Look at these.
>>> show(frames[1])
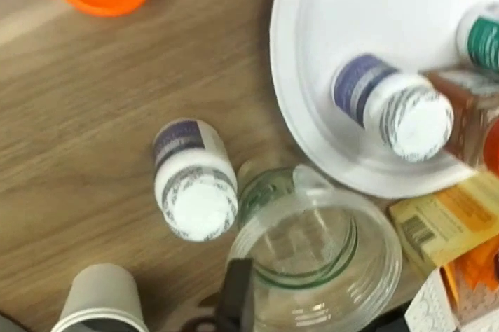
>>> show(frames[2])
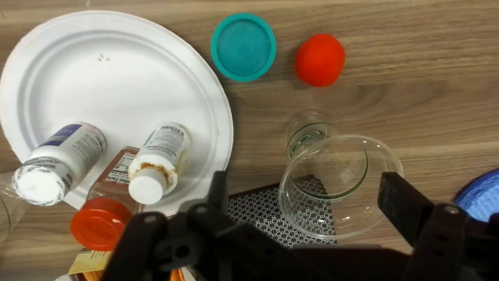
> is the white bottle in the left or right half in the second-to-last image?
right
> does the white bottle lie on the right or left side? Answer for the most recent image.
left
